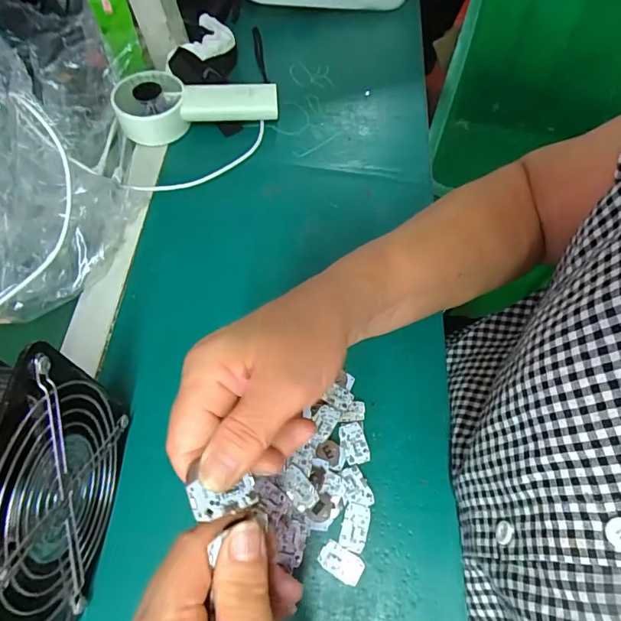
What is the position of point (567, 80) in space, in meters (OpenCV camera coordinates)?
(0.533, -0.477, 0.926)

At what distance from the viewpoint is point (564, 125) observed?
40.04 inches

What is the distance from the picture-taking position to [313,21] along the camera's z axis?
597mm

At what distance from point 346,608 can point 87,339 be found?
0.994 feet

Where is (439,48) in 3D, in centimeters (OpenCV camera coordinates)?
(28.2, -57.3, 97.5)

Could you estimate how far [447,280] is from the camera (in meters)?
0.286

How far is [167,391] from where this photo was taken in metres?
0.381

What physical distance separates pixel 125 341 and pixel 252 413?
25.1 cm

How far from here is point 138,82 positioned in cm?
50.4

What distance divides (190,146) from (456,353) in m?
0.369

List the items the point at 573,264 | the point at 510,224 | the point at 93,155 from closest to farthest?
the point at 573,264 → the point at 510,224 → the point at 93,155

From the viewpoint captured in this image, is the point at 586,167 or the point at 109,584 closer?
the point at 586,167

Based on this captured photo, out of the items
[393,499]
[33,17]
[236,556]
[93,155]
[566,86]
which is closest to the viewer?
[236,556]

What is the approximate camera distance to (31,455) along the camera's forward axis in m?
0.245

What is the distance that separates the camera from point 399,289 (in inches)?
10.31

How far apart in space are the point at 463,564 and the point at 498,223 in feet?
0.764

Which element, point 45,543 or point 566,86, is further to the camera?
point 566,86

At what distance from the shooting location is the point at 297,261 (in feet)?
1.439

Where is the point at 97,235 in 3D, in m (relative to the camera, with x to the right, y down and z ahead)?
(-0.203, -0.072, 0.426)

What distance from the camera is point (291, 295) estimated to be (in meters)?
0.231

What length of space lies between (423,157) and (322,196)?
131mm

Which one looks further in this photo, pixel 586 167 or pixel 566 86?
pixel 566 86

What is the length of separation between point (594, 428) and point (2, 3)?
2.566 feet
